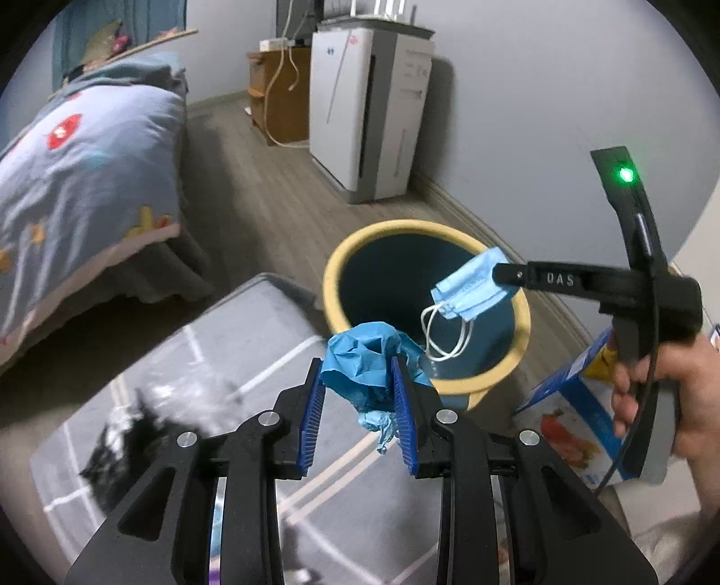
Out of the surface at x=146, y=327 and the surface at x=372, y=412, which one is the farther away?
the surface at x=146, y=327

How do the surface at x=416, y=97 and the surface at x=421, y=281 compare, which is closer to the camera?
the surface at x=421, y=281

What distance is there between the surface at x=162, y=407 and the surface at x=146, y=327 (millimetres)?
about 461 millimetres

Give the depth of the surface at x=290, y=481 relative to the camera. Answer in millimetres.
about 206 millimetres

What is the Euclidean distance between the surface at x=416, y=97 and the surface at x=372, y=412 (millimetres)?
about 844 millimetres

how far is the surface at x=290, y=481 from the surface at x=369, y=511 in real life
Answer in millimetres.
about 77 millimetres

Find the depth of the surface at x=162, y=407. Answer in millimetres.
about 195 millimetres

